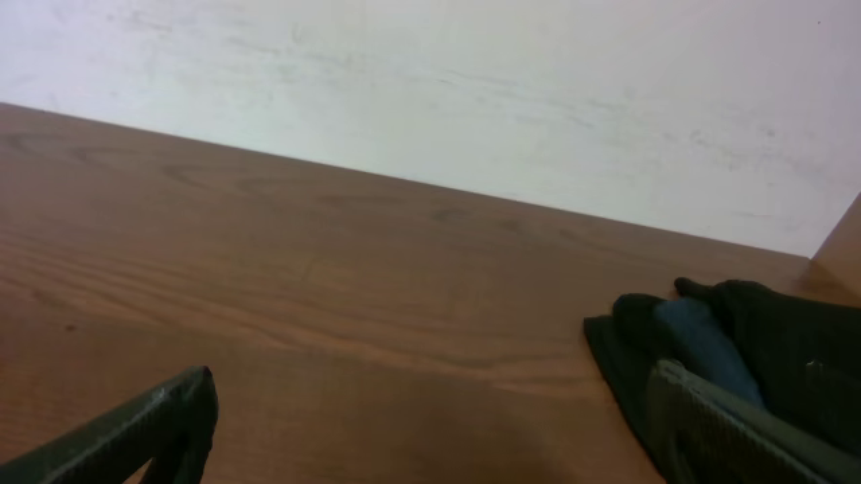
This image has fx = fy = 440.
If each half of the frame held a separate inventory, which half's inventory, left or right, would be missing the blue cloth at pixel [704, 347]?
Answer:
Left.
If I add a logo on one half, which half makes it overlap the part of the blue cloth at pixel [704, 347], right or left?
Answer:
Right.
